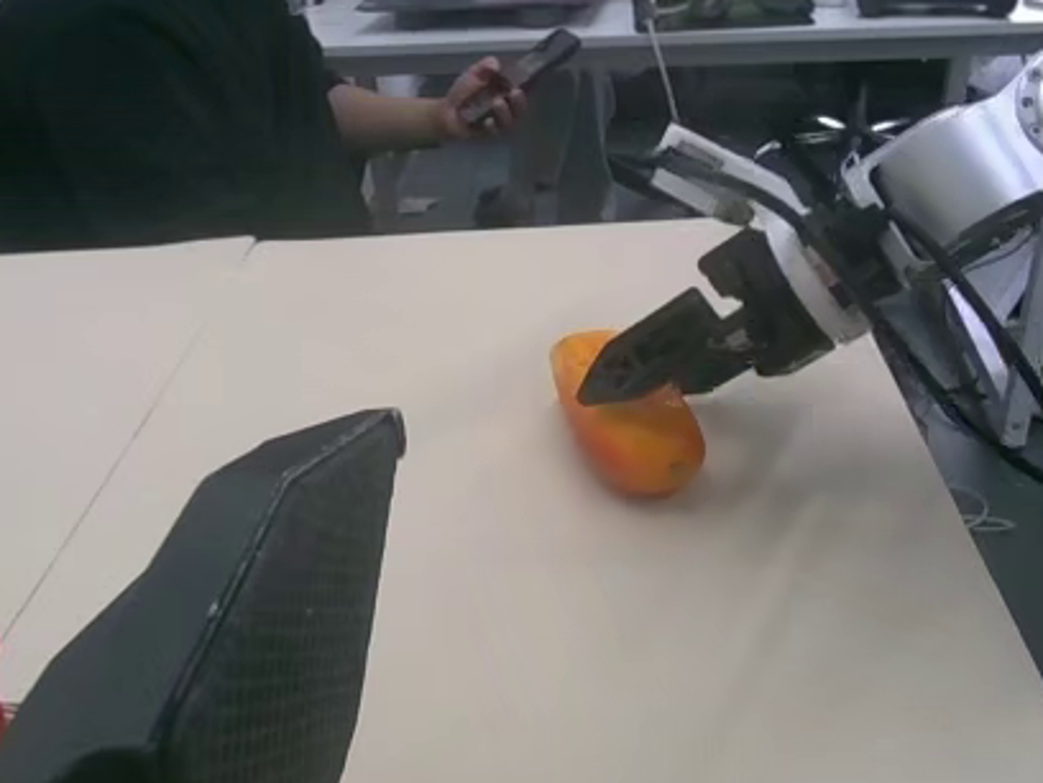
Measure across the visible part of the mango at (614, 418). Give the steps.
Physical size ≈ 5.3 cm
Edge pixels: (573, 439), (673, 389)
Size in the image = √((673 - 573)² + (439 - 389)²) = 112 px
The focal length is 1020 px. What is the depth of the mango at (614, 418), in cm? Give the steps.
Depth = focal length · physical size / size in the image = 1020 · 5.3 / 112 = 48.3 cm
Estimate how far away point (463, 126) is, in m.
1.129
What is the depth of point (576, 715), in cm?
36.3
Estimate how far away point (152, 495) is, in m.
0.477
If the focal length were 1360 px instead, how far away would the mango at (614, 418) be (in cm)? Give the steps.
Depth = focal length · physical size / size in the image = 1360 · 5.3 / 112 = 64.4 cm
